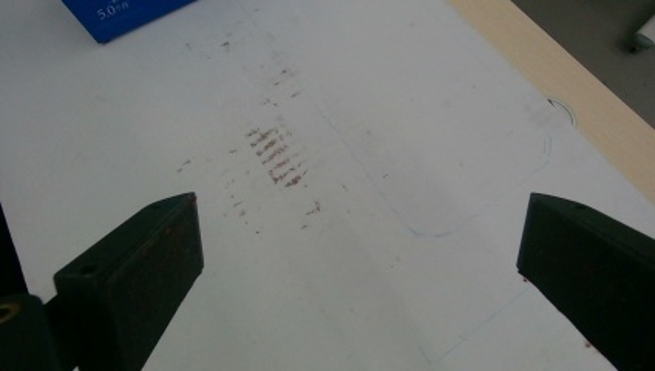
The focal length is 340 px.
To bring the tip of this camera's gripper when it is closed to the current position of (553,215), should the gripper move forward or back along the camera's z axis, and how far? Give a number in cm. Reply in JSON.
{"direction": "back", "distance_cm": 3.0}

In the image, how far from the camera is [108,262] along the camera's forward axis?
61 millimetres

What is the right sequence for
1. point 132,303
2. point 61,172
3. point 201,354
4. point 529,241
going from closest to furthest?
point 132,303, point 529,241, point 201,354, point 61,172

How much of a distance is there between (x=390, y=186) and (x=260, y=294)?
149 millimetres

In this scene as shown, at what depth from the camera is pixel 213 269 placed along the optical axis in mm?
287

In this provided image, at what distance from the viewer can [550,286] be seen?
0.282 feet

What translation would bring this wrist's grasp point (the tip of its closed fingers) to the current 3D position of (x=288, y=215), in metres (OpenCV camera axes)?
(-0.044, 0.021, 0.191)

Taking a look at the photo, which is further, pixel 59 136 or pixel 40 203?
pixel 59 136

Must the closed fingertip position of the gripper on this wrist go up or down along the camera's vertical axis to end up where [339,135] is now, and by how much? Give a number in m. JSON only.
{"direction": "up", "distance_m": 0.055}

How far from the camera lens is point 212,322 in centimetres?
27.3

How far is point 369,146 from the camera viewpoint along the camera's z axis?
0.33m

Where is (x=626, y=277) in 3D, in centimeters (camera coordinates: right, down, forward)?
(5.9, 1.8, 6.6)

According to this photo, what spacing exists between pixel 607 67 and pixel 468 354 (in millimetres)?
1432

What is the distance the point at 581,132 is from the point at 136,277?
0.43 metres

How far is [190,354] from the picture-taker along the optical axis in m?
0.27

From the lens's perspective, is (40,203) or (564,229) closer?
(564,229)

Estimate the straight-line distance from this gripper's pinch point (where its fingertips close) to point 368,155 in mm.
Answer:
216

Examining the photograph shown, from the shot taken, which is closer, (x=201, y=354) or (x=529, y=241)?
(x=529, y=241)

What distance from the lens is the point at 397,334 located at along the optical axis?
0.886ft

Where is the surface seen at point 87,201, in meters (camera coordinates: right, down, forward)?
(-0.221, 0.016, 0.308)

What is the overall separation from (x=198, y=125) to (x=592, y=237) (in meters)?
0.33

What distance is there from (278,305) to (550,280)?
0.23 metres

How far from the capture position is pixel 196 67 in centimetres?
35.9

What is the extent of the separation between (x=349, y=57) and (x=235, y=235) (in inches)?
8.69

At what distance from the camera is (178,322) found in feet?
0.90

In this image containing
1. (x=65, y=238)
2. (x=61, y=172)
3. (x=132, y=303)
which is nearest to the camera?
(x=132, y=303)

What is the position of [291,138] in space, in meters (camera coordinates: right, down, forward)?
(-0.035, -0.046, 0.329)
